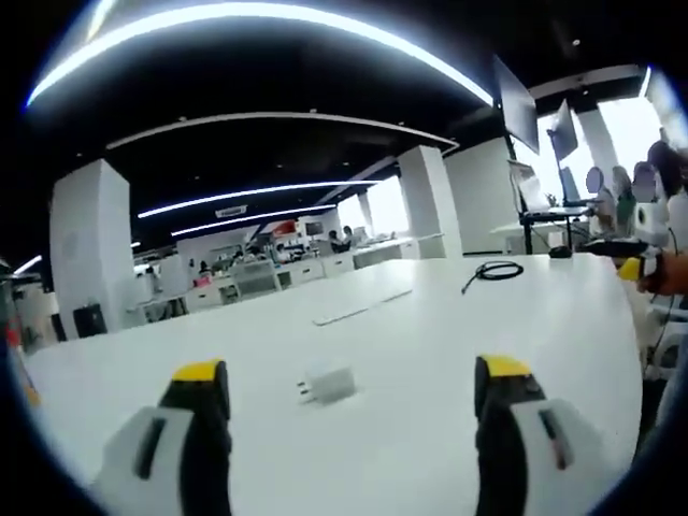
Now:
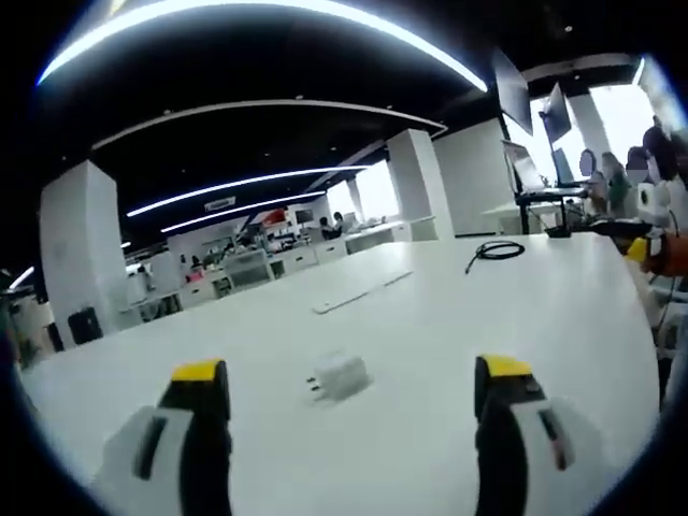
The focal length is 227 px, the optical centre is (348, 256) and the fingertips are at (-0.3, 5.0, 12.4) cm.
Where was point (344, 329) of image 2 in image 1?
[340, 341]
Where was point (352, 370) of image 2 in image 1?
[341, 378]
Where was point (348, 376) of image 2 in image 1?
[338, 383]
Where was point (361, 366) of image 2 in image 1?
[350, 374]
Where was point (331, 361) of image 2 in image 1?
[323, 369]
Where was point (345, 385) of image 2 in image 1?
[333, 390]
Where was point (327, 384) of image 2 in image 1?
[316, 388]
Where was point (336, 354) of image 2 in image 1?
[331, 363]
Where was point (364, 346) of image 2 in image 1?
[358, 358]
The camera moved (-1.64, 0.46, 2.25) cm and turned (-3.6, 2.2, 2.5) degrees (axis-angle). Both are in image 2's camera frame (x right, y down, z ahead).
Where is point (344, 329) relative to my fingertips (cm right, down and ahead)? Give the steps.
In image 1: (340, 341)
Lens distortion: small
Corrected for the turn = (340, 341) rotated by (3.6, -2.2, -2.5) degrees = (335, 326)
Shift in x = 335 - 344 = -9 px, too small to triangulate
Estimated depth ≈ 37.8 cm
Right of the camera ≈ -0.6 cm
Down from the camera ≈ 12.6 cm
From the fingertips = (right, down, depth) - fingertips = (-0.6, 12.6, 37.8) - (-0.3, 5.0, 12.4) = (-0.3, 7.6, 25.4) cm
Would the fingertips close on that exact spot? no
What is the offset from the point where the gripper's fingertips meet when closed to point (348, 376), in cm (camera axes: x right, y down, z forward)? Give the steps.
In image 1: (338, 383)
Lens distortion: too large to triangulate
Estimated depth ≈ 21.6 cm
Right of the camera ≈ 0.1 cm
Down from the camera ≈ 12.7 cm
From the fingertips = (right, down, depth) - fingertips = (0.1, 12.7, 21.6) - (-0.3, 5.0, 12.4) = (0.4, 7.7, 9.2) cm
Would the fingertips close on that exact spot? no
